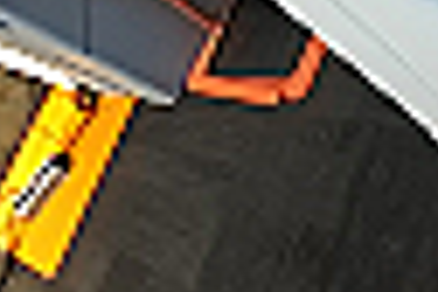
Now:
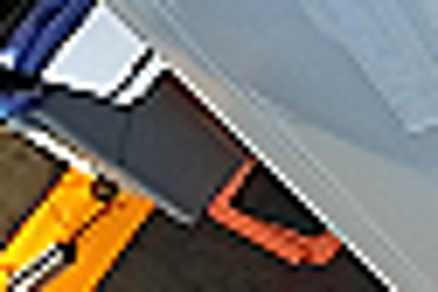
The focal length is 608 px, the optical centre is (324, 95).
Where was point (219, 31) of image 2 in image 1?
out of view
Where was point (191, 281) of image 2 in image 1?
[182, 151]
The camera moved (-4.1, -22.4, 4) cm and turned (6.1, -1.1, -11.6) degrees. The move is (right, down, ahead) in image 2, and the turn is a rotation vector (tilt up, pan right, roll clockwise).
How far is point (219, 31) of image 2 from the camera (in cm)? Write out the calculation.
Match in image 1: out of view, so can't triangulate
Depth ~ 45.4 cm
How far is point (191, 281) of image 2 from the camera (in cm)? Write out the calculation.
Match in image 1: (182, 151)
Lens distortion: small
With the camera's turn undone = (182, 151) rotated by (-6.1, 1.1, 11.6) degrees = (177, 187)
Parallax in y = 187 - 281 = -94 px
Pixels from centre = 187 - 95 = 92 px
Depth = (focal length * move down - pixels from centre * move ahead) / parallax = (608 * (-22.4) - 92 * 4) / (-94) = (-13619.2 - 368) / (-94) = -13987.2 / (-94) = 148.8 cm
